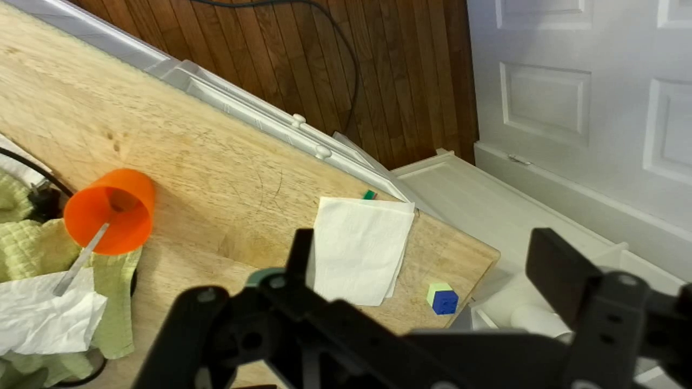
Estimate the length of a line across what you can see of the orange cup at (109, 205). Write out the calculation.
Real size ≈ 8.5 cm
Edges: (105, 255), (112, 171)
Size in the image = √((112 - 105)² + (255 - 171)²) = 84 px
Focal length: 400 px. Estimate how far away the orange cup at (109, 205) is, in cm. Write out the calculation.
Distance = focal length · real size / size in the image = 400 · 8.5 / 84 = 40.5 cm
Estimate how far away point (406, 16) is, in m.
1.325
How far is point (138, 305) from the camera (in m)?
0.517
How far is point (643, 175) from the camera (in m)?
0.905
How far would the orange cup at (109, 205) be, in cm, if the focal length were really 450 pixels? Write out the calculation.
Distance = focal length · real size / size in the image = 450 · 8.5 / 84 = 45.5 cm
